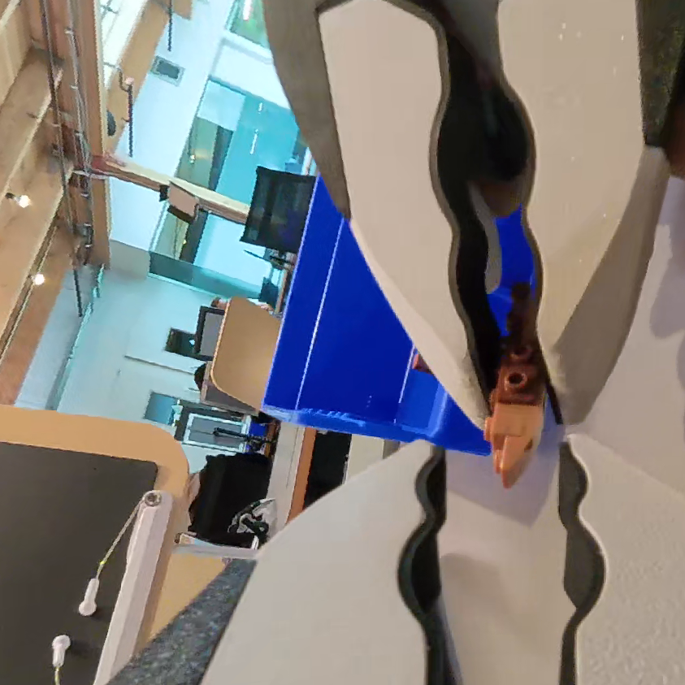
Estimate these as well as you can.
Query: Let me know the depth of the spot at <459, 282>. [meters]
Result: Around 0.144 m
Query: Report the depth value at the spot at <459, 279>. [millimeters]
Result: Around 144 mm
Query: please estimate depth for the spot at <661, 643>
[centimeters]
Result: Around 6.6 cm
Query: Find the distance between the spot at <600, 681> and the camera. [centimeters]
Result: Around 6.3 cm
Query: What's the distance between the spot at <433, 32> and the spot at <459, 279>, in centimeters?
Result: Around 4.7 cm
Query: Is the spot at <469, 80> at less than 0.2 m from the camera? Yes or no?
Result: Yes
